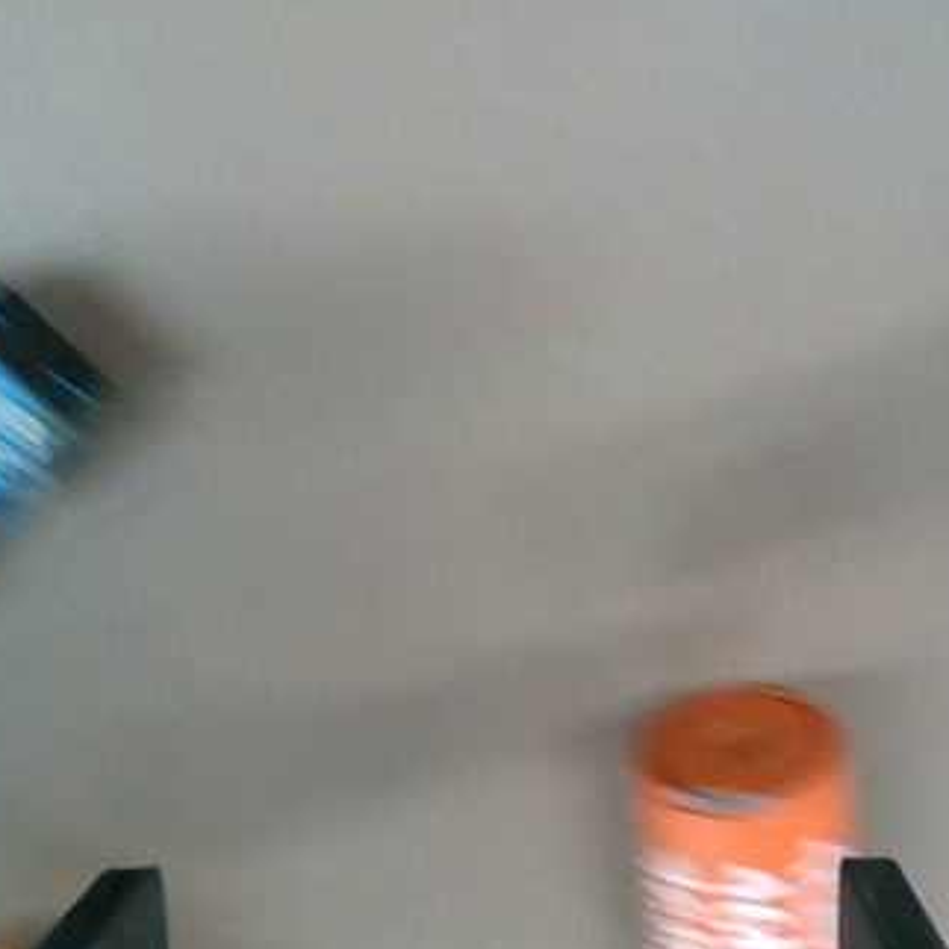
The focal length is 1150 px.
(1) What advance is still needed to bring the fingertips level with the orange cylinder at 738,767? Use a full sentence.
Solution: Along where the gripper points, the separation between its tips and the orange cylinder at 738,767 is 73mm.
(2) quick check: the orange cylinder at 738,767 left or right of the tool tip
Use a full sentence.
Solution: With respect to the fingers, the orange cylinder at 738,767 is located on the right.
